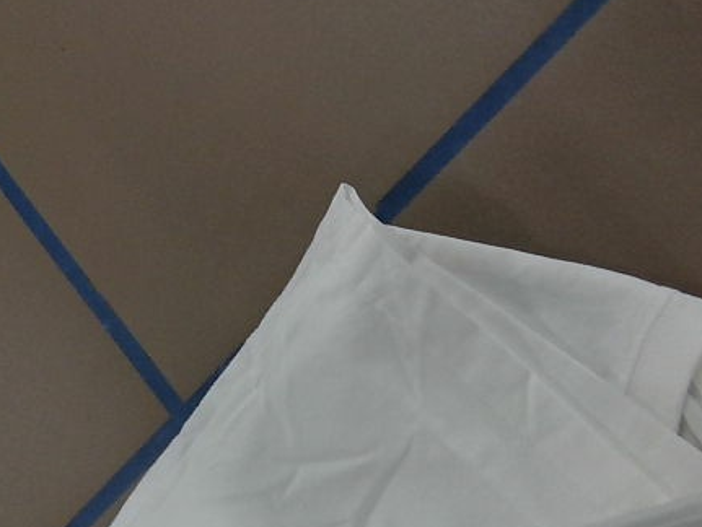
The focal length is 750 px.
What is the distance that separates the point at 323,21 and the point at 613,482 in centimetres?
22.5

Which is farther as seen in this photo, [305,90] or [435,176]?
[305,90]

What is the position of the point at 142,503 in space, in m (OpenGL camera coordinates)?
(-0.101, -0.116, -0.360)

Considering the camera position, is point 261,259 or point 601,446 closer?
point 601,446

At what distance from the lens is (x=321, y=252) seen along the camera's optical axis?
327 mm

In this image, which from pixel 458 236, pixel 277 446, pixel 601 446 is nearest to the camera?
pixel 601 446

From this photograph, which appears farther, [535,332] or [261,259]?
[261,259]

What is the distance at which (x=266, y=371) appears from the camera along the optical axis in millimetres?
335

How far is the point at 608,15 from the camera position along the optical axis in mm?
291

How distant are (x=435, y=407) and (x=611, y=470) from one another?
2.79 inches

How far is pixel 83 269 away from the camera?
380mm

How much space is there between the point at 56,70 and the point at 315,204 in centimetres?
16.6

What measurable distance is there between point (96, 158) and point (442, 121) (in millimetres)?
178

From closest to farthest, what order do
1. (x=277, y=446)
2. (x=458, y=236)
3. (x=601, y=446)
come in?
(x=601, y=446), (x=458, y=236), (x=277, y=446)

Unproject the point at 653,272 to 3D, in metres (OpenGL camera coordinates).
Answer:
(0.113, -0.003, -0.280)

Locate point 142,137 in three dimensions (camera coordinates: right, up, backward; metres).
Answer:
(-0.102, 0.062, -0.370)

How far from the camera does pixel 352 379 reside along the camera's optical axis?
1.050 feet

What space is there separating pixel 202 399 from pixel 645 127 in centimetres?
22.2

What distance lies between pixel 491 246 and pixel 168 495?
0.629 ft

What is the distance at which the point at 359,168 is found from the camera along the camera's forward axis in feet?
1.067

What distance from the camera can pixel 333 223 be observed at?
0.326 m

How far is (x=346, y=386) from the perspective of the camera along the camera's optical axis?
1.053 ft

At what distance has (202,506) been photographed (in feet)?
1.134
